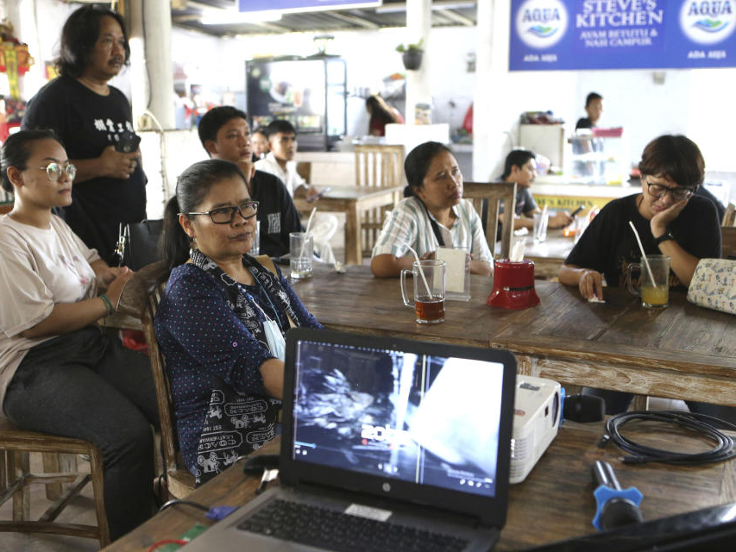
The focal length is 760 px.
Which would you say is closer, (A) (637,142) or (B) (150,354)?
(B) (150,354)

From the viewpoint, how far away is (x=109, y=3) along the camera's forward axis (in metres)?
8.09

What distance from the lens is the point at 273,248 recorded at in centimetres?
330

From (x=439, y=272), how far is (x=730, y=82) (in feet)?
28.0

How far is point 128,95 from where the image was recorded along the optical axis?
36.1ft

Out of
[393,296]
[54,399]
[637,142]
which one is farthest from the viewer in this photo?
[637,142]

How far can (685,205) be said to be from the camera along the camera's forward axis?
235 centimetres

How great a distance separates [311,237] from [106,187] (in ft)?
2.74

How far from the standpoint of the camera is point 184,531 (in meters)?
1.05

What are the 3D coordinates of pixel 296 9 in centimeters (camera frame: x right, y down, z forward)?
(-42, -157, 447)

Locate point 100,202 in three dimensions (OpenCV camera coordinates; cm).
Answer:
(-101, -28, 286)

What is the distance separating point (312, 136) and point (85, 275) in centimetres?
911

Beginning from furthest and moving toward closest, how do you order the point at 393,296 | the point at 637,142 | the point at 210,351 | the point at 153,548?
the point at 637,142 > the point at 393,296 > the point at 210,351 > the point at 153,548

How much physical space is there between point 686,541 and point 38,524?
192 centimetres

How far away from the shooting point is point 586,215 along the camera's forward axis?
12.2ft

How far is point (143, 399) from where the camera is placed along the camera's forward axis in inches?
85.9

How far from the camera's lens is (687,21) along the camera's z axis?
4.89m

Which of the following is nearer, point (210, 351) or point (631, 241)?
point (210, 351)

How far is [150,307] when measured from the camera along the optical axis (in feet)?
5.82

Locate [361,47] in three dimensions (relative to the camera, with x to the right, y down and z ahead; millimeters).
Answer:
(-107, -4039, 13382)

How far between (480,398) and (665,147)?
1580 millimetres

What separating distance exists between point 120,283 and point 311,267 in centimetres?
71

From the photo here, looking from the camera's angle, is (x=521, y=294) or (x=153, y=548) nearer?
(x=153, y=548)
